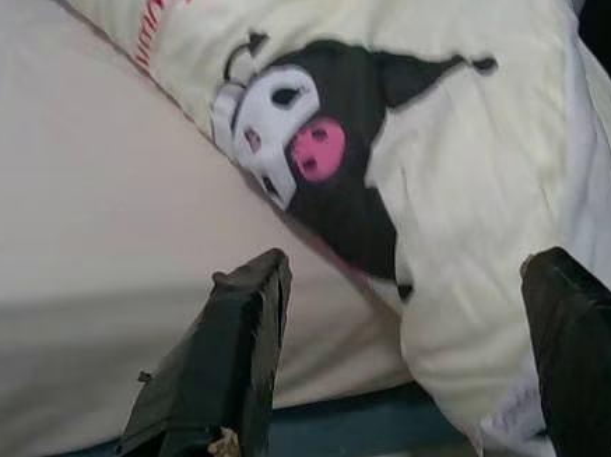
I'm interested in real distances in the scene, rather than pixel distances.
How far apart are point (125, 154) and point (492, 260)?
31.0 cm

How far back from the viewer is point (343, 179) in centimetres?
36.2

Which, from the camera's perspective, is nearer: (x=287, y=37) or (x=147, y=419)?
(x=147, y=419)

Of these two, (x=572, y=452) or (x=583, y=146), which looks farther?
(x=583, y=146)

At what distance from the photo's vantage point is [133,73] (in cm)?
54.0

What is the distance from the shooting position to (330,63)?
0.391 metres

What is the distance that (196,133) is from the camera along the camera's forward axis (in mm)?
490

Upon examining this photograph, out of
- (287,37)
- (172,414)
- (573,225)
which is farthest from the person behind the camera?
(287,37)

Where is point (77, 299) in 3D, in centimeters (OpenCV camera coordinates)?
(-15.7, 4.9, 40.8)

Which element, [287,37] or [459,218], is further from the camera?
[287,37]

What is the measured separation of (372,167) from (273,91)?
0.101m

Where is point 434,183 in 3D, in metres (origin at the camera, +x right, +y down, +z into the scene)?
(0.077, -0.027, 0.335)

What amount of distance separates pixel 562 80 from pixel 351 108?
14.4 centimetres

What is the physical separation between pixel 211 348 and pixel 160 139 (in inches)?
17.04

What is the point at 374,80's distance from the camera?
0.376m

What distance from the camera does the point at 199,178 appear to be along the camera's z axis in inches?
18.02

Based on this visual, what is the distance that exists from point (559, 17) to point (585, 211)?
6.66 inches

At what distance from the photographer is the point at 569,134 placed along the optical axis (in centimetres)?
34.1

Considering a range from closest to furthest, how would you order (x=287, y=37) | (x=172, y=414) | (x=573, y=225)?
1. (x=172, y=414)
2. (x=573, y=225)
3. (x=287, y=37)

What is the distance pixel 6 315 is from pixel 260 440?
38.3 centimetres

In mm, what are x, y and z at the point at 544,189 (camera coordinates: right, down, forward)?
(141, -23, 324)

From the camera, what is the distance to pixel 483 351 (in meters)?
0.325

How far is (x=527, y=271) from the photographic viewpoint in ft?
0.348
